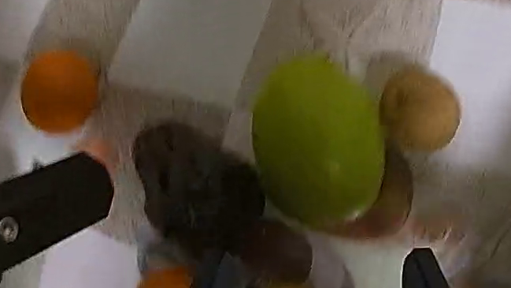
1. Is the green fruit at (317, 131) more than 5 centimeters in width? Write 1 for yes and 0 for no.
0
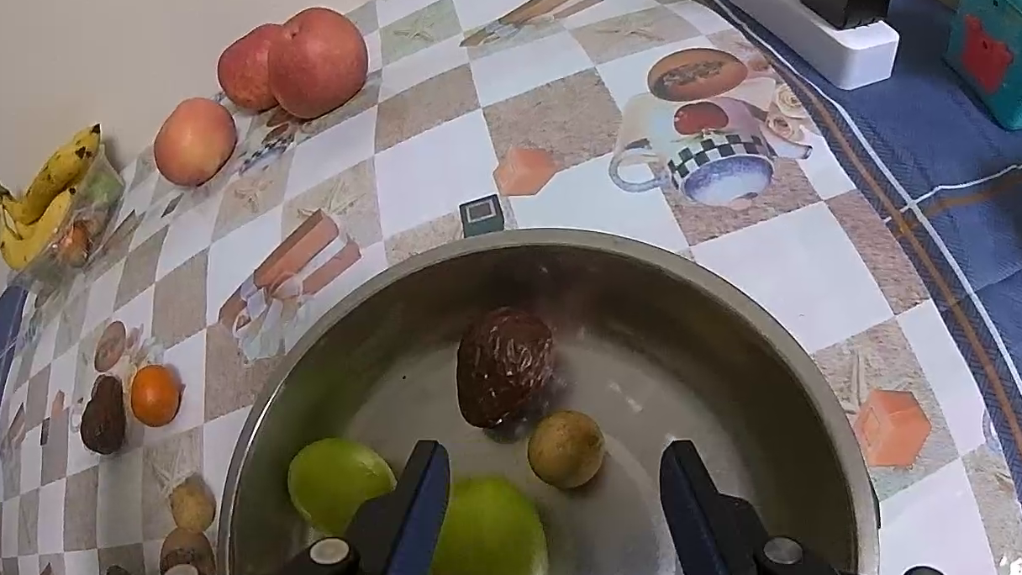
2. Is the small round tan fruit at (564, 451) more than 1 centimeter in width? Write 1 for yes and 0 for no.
1
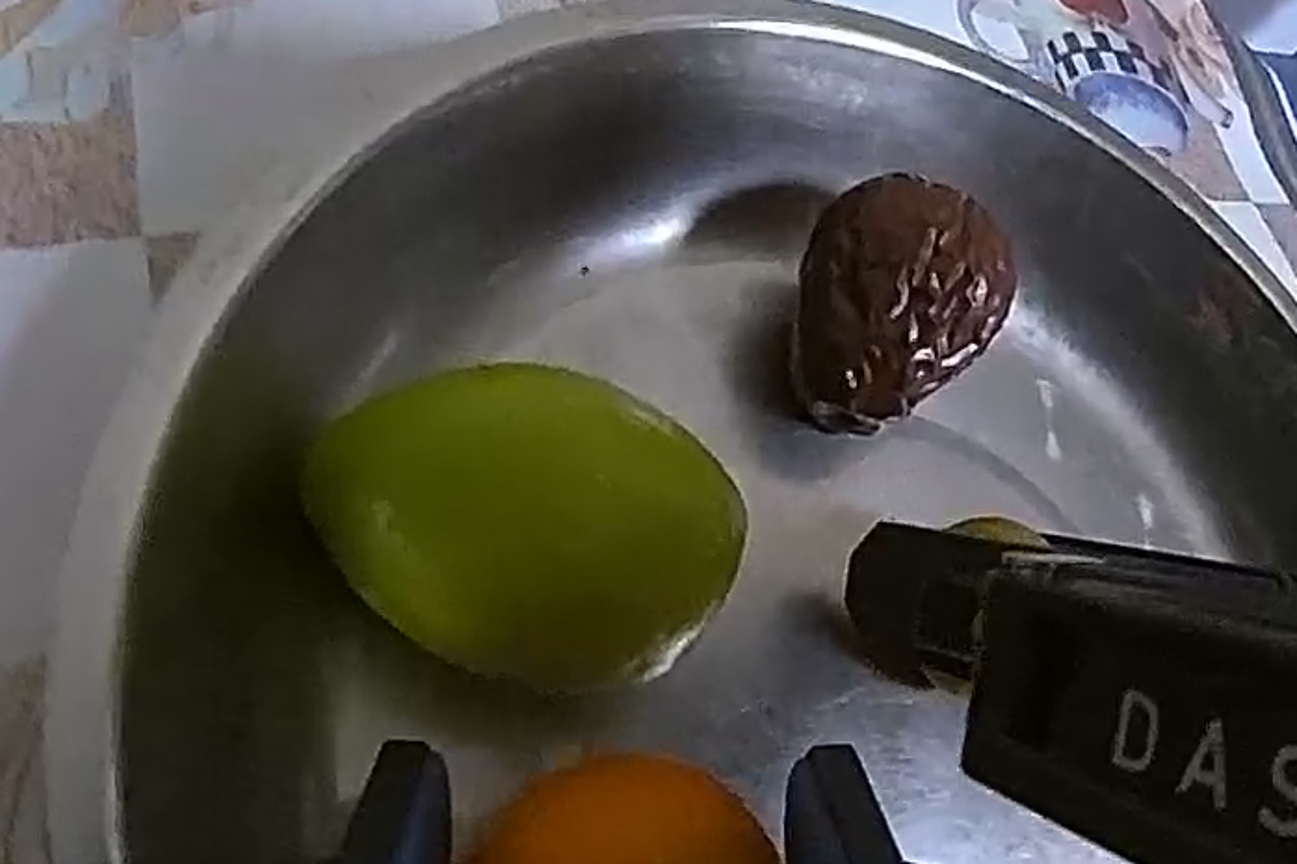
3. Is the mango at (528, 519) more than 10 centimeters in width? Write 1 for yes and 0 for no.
0
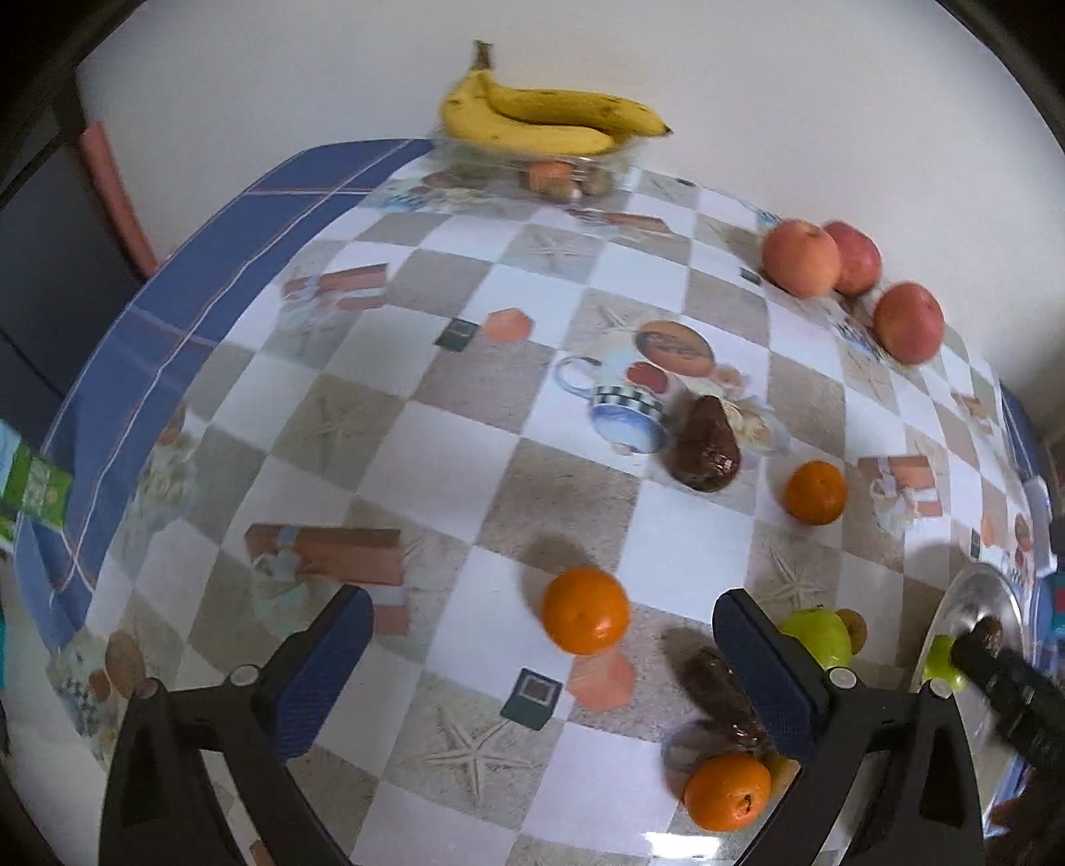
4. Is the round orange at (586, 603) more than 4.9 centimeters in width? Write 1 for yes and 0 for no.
0
